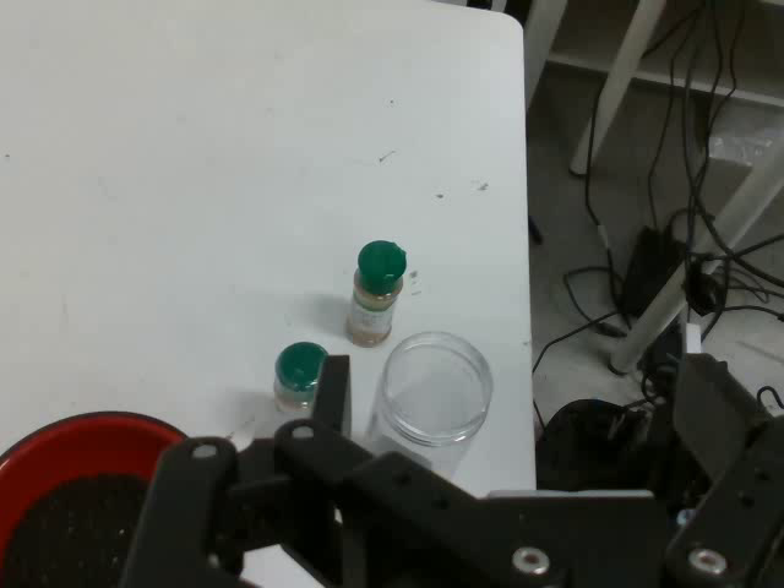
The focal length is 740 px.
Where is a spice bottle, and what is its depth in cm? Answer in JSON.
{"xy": [380, 272], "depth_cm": 53.1}
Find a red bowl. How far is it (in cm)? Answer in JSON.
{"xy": [91, 444], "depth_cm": 49.8}
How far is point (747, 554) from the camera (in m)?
0.096
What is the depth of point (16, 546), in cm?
46.3
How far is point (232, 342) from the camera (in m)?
0.596
